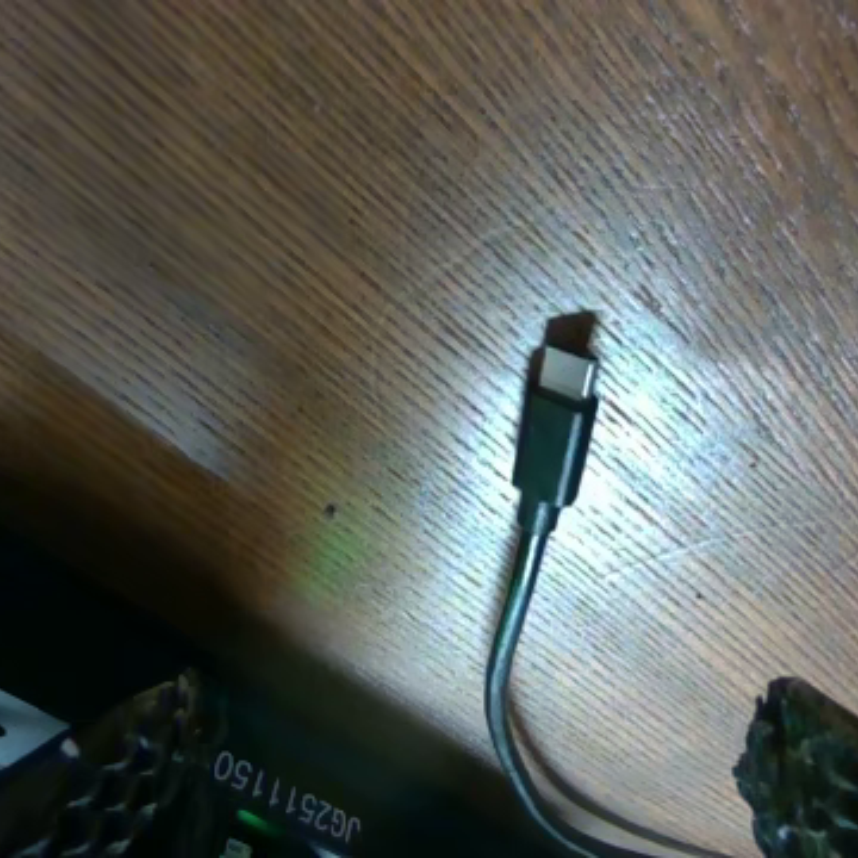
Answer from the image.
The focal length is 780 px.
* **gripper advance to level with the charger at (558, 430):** 3.3 centimeters
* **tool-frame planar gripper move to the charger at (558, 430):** right 1.0 centimeters, up 2.3 centimeters
